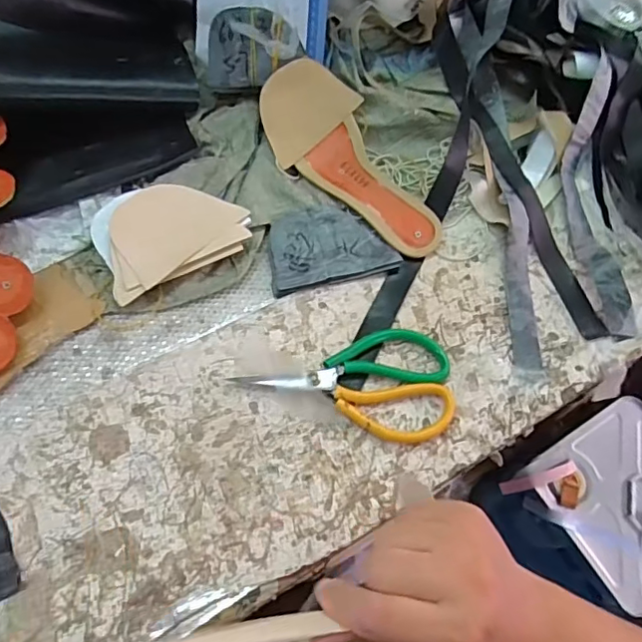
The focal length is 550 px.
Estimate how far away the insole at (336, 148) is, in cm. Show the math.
Endpoints: (291, 61), (415, 257)
Physical size: about 24.2 cm
Apparent size = sqrt((415 - 291)^2 + (257 - 61)^2) = 232 px
Distance = focal length * physical size / apparent size = 550 * 24.2 / 232 = 57.4 cm
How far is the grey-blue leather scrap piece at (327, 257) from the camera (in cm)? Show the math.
Endpoints: (271, 287), (401, 256)
Physical size: about 13.3 cm
Apparent size = sqrt((401 - 271)^2 + (287 - 256)^2) = 134 px
Distance = focal length * physical size / apparent size = 550 * 13.3 / 134 = 54.6 cm
